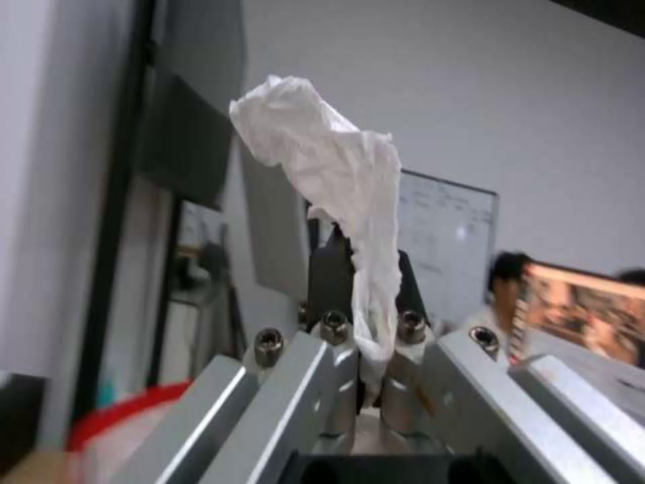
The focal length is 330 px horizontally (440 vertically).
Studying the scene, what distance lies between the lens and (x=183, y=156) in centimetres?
91.5

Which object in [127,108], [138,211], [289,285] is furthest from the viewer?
[289,285]

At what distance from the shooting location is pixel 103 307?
732 mm

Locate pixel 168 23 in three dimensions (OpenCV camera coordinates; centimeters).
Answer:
(-33.2, -34.9, 69.3)

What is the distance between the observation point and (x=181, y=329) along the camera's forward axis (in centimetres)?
172.4

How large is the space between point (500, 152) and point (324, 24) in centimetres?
175.8

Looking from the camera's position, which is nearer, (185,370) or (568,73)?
(185,370)

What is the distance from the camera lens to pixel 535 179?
2930 millimetres

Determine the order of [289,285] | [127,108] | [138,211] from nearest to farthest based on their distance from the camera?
1. [127,108]
2. [138,211]
3. [289,285]

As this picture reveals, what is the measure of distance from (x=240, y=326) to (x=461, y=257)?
1974 mm

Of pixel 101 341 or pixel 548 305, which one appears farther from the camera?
pixel 548 305

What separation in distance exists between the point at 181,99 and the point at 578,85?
3443mm

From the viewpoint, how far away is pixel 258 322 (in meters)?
2.835

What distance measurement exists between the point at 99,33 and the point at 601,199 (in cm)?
377.9

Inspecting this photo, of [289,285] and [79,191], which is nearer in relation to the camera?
[79,191]

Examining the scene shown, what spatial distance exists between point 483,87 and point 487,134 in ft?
1.027

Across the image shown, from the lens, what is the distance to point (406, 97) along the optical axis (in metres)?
2.817

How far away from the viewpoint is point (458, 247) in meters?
2.889

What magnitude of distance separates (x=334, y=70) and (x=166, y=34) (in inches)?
88.63

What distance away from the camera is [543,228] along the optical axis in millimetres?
2959

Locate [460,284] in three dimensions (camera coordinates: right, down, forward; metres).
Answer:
(1.214, 0.280, 2.914)

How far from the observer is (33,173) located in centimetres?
62.5

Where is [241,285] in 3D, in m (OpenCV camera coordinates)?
(-0.714, 0.280, 2.833)
